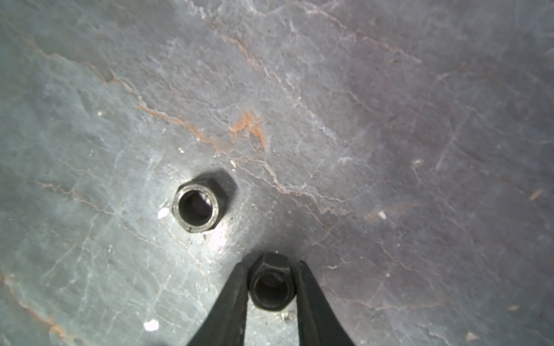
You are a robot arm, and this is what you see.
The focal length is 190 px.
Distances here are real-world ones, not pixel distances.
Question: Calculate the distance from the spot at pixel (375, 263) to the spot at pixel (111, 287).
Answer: ~13.8 centimeters

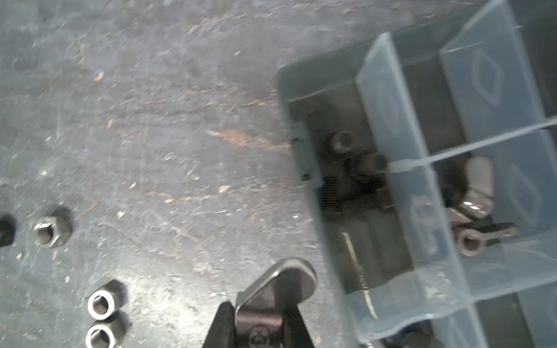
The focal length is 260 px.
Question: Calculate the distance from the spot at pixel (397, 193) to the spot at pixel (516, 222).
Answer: ~7.3 centimeters

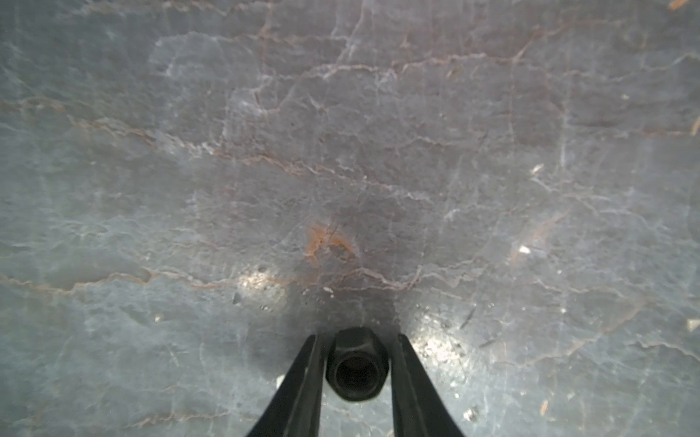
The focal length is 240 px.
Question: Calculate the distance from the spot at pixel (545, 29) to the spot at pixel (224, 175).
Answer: ~11.8 centimeters

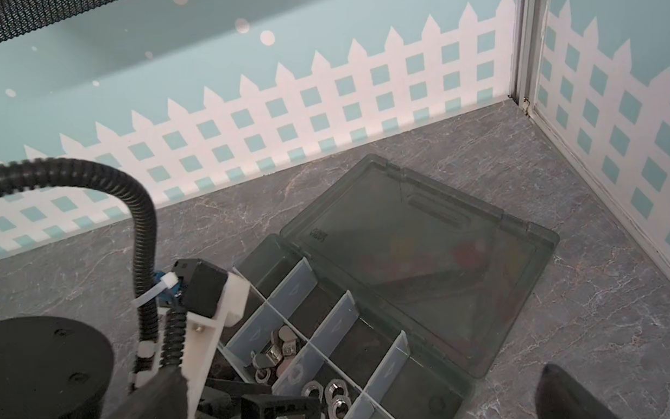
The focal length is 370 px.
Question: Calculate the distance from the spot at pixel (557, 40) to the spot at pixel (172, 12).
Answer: ~55.0 centimeters

